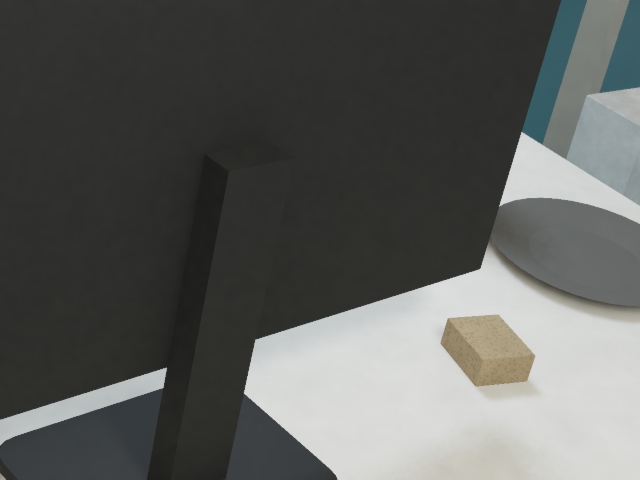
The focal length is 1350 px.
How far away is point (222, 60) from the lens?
0.83 meters

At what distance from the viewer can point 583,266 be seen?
144.0cm

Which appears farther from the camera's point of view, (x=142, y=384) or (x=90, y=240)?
(x=142, y=384)

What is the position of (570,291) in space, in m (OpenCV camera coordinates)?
(0.253, 0.052, 1.361)

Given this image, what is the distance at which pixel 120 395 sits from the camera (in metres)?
1.09

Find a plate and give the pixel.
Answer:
(573, 247)

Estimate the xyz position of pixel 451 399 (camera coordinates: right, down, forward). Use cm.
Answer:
(11.5, 13.9, 117.7)

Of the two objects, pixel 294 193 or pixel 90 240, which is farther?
pixel 294 193

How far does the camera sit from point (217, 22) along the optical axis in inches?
31.96

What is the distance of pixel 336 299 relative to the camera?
1.04 m

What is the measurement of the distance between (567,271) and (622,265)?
0.08 meters

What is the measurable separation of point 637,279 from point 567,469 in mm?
376

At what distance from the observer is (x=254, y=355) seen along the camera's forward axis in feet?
3.85

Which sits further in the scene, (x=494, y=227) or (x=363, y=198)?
(x=494, y=227)

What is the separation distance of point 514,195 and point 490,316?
34.6cm

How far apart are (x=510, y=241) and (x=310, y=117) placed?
57.5 cm

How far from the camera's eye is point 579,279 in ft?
4.63

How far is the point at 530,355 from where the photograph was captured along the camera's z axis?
47.63 inches
